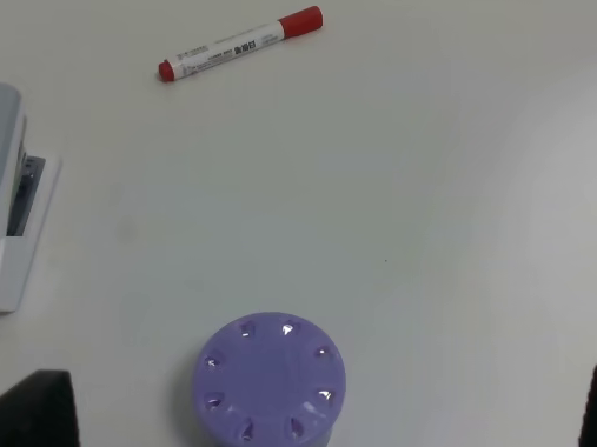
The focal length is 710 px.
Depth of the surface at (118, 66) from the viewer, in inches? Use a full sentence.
Measured from the camera, the surface at (118, 66) is 23.0 inches away.
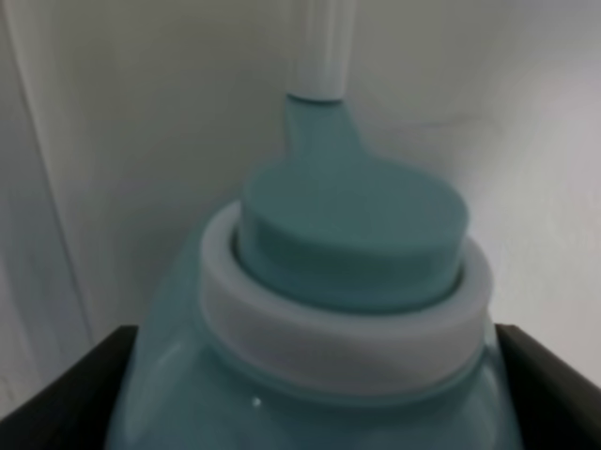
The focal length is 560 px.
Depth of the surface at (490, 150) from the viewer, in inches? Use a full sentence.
Measured from the camera, the surface at (490, 150) is 5.6 inches away.
